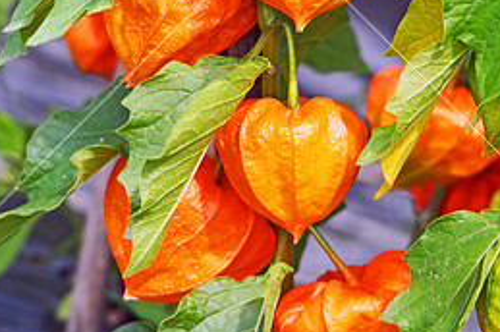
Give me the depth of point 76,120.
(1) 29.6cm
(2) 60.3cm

(2) 60.3cm

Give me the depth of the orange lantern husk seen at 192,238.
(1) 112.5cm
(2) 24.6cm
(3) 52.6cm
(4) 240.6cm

(3) 52.6cm

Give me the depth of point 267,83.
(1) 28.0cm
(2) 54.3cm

(2) 54.3cm

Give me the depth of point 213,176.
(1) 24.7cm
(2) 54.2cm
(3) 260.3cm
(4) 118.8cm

(2) 54.2cm

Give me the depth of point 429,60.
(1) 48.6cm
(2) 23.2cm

(1) 48.6cm

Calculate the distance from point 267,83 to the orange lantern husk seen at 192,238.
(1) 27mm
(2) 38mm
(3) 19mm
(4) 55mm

(4) 55mm

